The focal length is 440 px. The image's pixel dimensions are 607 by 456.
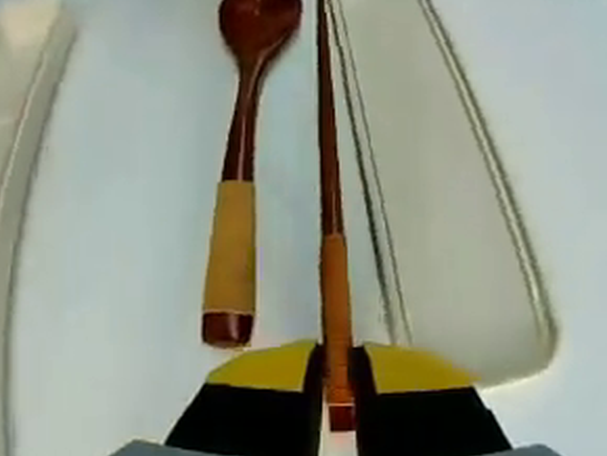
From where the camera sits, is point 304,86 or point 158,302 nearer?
point 158,302

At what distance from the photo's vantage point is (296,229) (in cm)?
15.2

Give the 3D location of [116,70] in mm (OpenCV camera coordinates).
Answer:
(-90, -70, 186)

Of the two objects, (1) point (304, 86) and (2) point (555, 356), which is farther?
(1) point (304, 86)

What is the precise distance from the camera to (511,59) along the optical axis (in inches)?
7.78

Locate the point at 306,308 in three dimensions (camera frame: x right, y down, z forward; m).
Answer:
(0.001, 0.026, 0.139)

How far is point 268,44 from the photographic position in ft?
0.601

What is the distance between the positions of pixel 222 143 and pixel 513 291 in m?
0.121

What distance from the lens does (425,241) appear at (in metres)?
0.149

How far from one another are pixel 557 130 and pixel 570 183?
29mm

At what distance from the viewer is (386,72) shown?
0.615 ft

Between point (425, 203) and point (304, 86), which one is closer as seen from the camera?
point (425, 203)

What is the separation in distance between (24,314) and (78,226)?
39 mm

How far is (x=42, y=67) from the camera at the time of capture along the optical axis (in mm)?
179

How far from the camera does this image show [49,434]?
0.375ft

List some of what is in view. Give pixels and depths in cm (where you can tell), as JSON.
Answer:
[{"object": "long cream tray", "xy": [436, 170], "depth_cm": 16.3}, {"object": "long dark brown wooden chopstick", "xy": [325, 170]}]

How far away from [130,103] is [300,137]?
0.076 m

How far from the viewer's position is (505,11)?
0.218 metres
